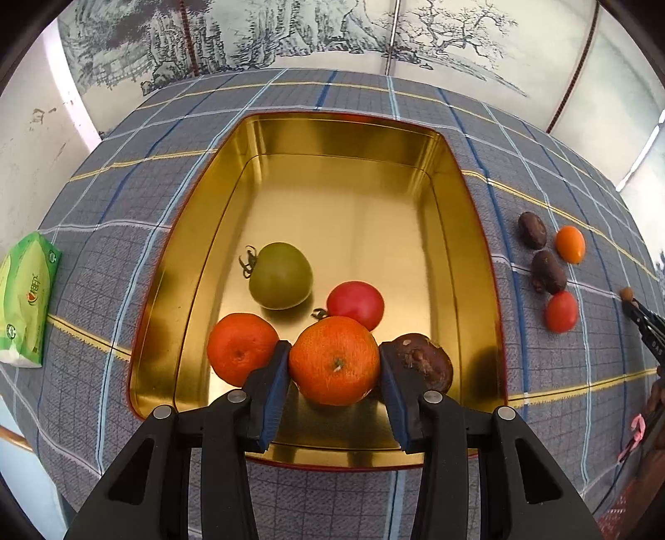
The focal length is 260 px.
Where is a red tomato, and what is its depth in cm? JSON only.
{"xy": [356, 300], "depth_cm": 13.1}
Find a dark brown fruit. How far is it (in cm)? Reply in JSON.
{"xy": [532, 229], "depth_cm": 17.6}
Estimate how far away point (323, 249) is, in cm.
17.7
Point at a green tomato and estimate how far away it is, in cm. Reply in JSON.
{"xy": [280, 274], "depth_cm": 13.2}
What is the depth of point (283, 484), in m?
0.108
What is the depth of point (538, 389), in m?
0.134
